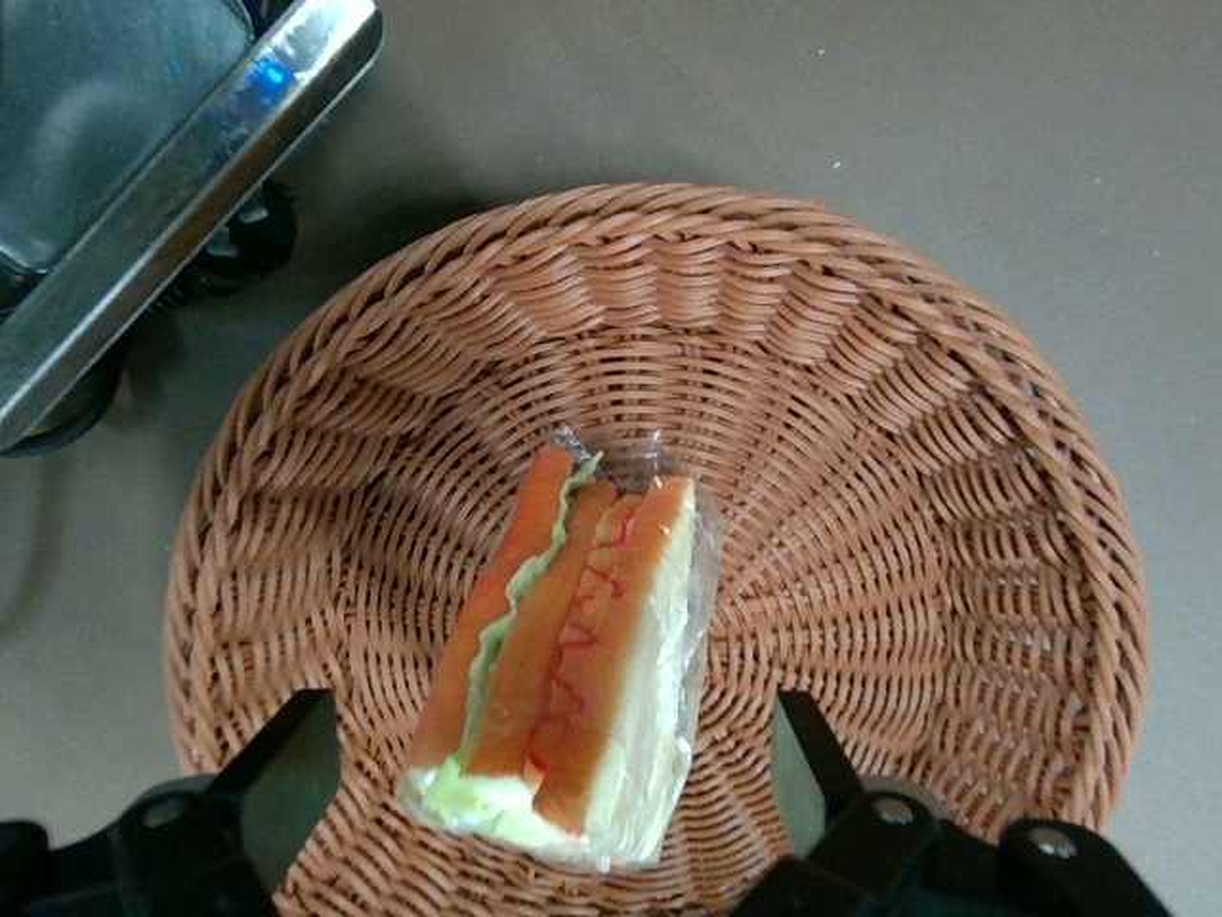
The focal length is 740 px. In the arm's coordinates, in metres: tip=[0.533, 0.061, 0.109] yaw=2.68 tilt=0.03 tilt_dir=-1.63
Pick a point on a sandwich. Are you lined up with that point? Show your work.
Sandwich: at (569, 669)
Where the gripper would land: (561, 705)
Offset right in the image ~ 0.002 m
Offset up in the image ~ 0.008 m
Image right, in the arm's axes = (cos(yaw), sin(yaw)) = (cos(2.68), sin(2.68)) = (-0.895, 0.445)
Image up, in the arm's axes = (-sin(yaw), cos(yaw)) = (-0.445, -0.895)
Move = offset right * image right + offset up * image up = 0.002 * (-0.895, 0.445) + 0.008 * (-0.445, -0.895) = (-0.005, -0.006) m
Target = tip + move = (0.533, 0.061) + (-0.005, -0.006) = (0.528, 0.055) m
Length of the move = sqrt((-0.005)**2 + (-0.006)**2) = 0.008 m
Lined up (within 0.02 m)? 0.008 < 0.02, so yes
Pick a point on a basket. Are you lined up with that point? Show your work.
Basket: at (917, 497)
Where the gripper would land: (561, 705)
Offset right in the image ~ 0.115 m
Offset up in the image ~ 0.028 m
Image right, in the arm's axes = (cos(yaw), sin(yaw)) = (cos(2.68), sin(2.68)) = (-0.895, 0.445)
Image up, in the arm's axes = (-sin(yaw), cos(yaw)) = (-0.445, -0.895)
Move = offset right * image right + offset up * image up = 0.115 * (-0.895, 0.445) + 0.028 * (-0.445, -0.895) = (-0.115, 0.026) m
Target = tip + move = (0.533, 0.061) + (-0.115, 0.026) = (0.418, 0.087) m
Length of the move = sqrt((-0.115)**2 + 0.026**2) = 0.118 m
Lined up (within 0.02 m)? 0.118 >= 0.02, so no
